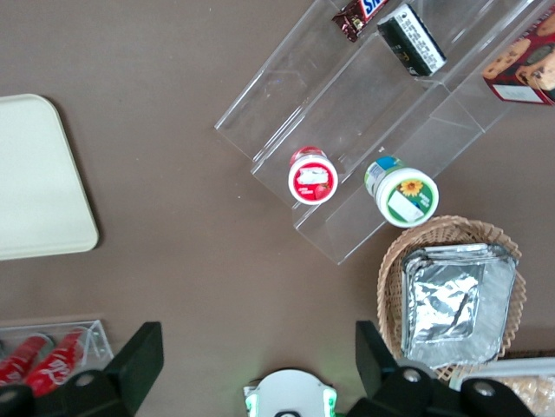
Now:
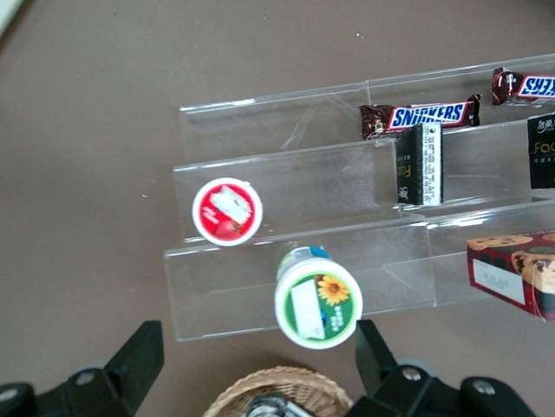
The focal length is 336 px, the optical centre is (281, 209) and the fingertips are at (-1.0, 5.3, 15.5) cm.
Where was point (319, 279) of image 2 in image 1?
[399, 188]
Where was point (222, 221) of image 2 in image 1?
[315, 189]
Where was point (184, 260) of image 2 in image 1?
[307, 223]
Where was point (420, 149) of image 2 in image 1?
[404, 37]
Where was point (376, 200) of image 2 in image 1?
[394, 85]
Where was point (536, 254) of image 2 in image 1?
[532, 66]
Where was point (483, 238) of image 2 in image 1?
[491, 63]
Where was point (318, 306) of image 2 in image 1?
[409, 201]
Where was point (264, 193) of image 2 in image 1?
[317, 142]
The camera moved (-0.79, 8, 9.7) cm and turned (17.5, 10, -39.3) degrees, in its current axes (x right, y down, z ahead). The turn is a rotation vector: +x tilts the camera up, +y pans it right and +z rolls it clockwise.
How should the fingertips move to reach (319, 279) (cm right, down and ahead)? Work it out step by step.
Match in image 1: (399, 188)
Lens distortion: small
Without the rotation = (399, 188) rotated by (-17.5, -10, 39.3) degrees = (297, 346)
Parallax in y = 346 − 279 = 67 px
Pixels from centre = 346 − 209 = 137 px
Depth = (focal length × move down − pixels from centre × move ahead) ÷ parallax = (336 × 8 − 137 × 9.7) ÷ 67 = (2688 − 1328.9) ÷ 67 = 1359.1 ÷ 67 = 20.3 cm
Right of the camera = (x − centre x) × depth ÷ focal length = (319 − 281) × 20.3 ÷ 336 = 2.3 cm
Down from the camera = (y − centre y) × depth ÷ focal length = (279 − 209) × 20.3 ÷ 336 = 4.2 cm
Offset = (right, down, depth) − fingertips = (2.3, 4.2, 20.3) − (-1.0, 5.3, 15.5) = (3.3, -1.1, 4.8) cm
Between the fingers? no
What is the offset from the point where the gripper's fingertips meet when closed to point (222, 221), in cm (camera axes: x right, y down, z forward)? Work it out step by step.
Match in image 1: (315, 189)
Lens distortion: small
Without the rotation = (315, 189) rotated by (-17.5, -10, 39.3) degrees = (231, 293)
Parallax in y = 293 − 221 = 72 px
Pixels from centre = 293 − 209 = 84 px
Depth = (focal length × move down − pixels from centre × move ahead) ÷ parallax = (336 × 8 − 84 × 9.7) ÷ 72 = (2688 − 814.8) ÷ 72 = 1873.2 ÷ 72 = 26.0 cm
Right of the camera = (x − centre x) × depth ÷ focal length = (222 − 281) × 26.0 ÷ 336 = -4.6 cm
Down from the camera = (y − centre y) × depth ÷ focal length = (221 − 209) × 26.0 ÷ 336 = 0.9 cm
Offset = (right, down, depth) − fingertips = (-4.6, 0.9, 26.0) − (-1.0, 5.3, 15.5) = (-3.6, -4.4, 10.5) cm
Between the fingers? no
